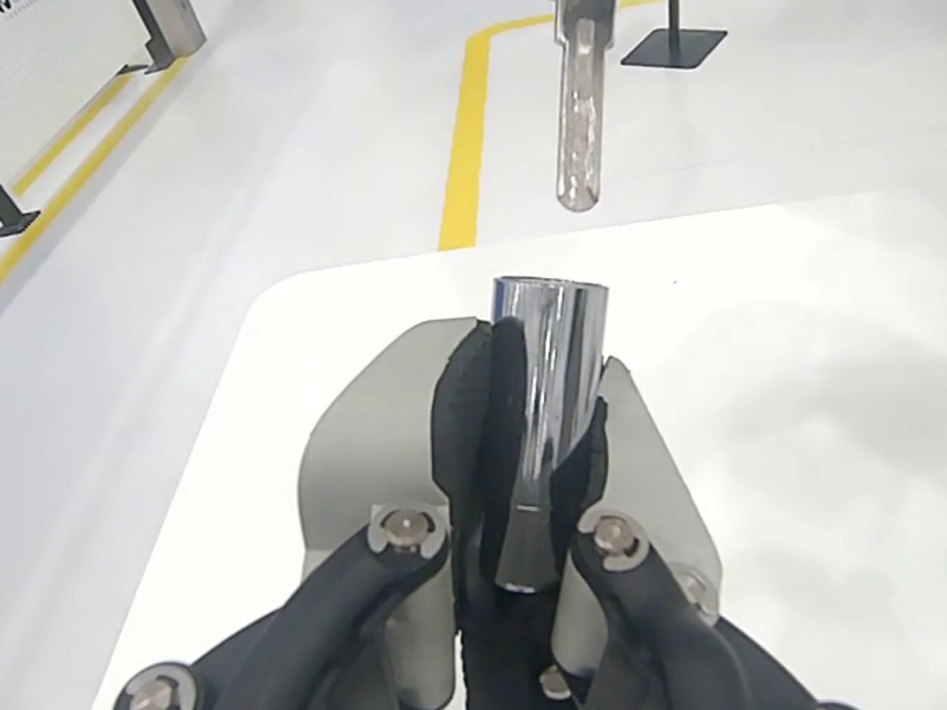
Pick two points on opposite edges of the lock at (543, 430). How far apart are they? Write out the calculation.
True size ~ 4.8 cm
Endpoints: (534, 591), (552, 278)
Apparent size = sqrt((552 - 534)**2 + (591 - 278)**2) = 314 px
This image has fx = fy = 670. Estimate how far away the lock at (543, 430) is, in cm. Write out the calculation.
Depth = focal length * true size / apparent size = 670 * 4.8 / 314 = 10.2 cm
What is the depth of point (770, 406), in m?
0.423
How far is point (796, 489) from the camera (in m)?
0.382
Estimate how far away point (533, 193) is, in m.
1.861
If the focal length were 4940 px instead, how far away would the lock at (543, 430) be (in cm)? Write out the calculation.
Depth = focal length * true size / apparent size = 4940 * 4.8 / 314 = 75.5 cm
